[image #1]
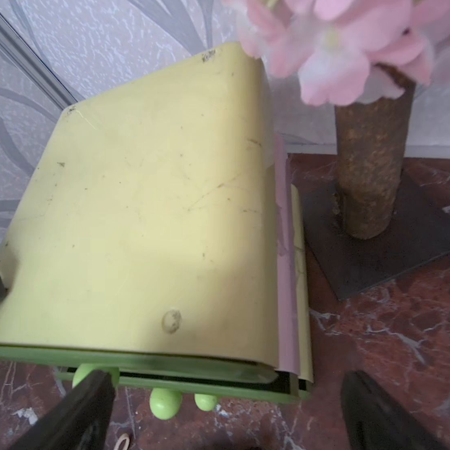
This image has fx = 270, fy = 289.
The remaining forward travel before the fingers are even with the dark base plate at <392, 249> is twenty centimetres.
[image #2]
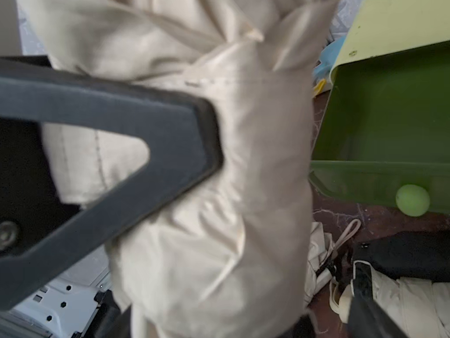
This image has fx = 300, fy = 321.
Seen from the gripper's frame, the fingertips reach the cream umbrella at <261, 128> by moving zero centimetres right, six centimetres up and zero centimetres back.
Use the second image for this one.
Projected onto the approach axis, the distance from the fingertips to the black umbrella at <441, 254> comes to seventeen centimetres.
